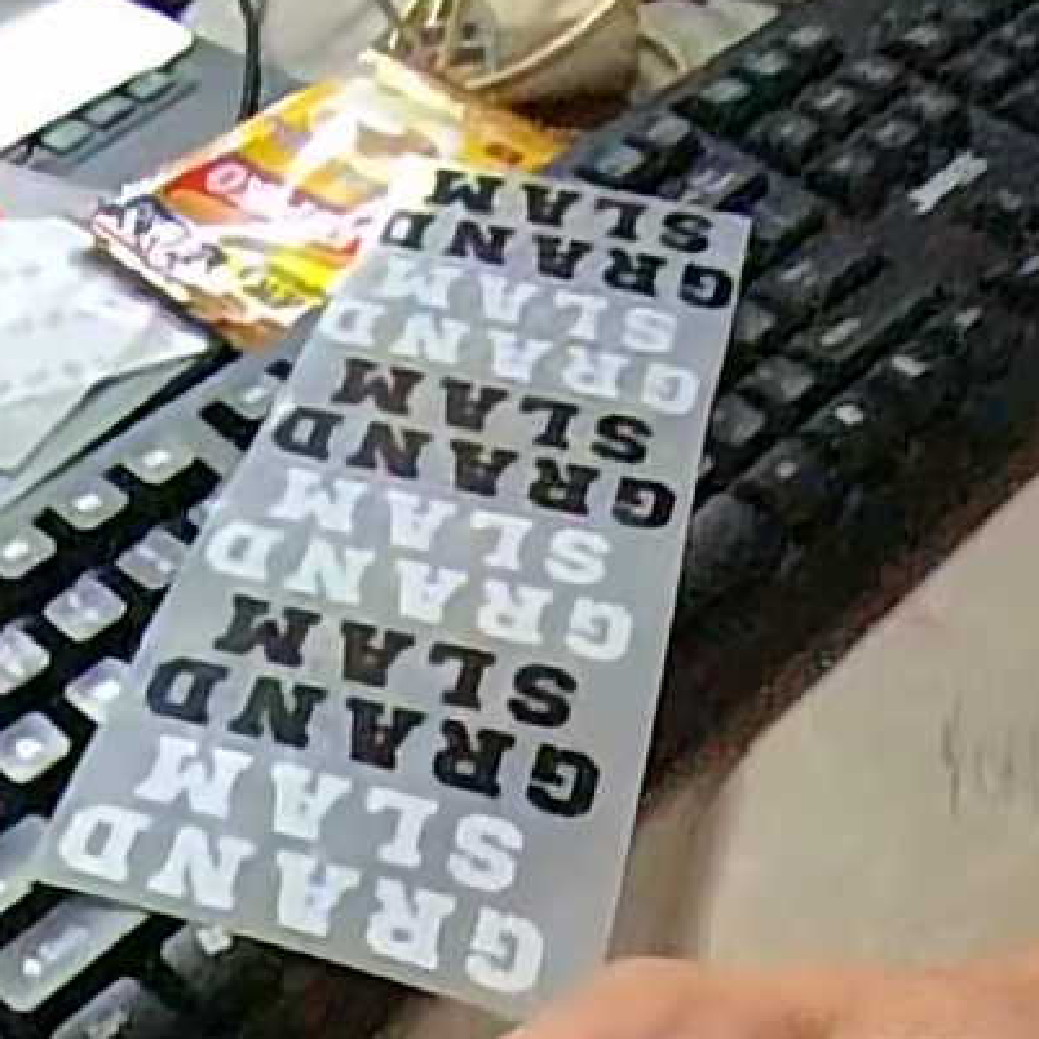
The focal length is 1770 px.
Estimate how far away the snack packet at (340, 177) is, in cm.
47.4
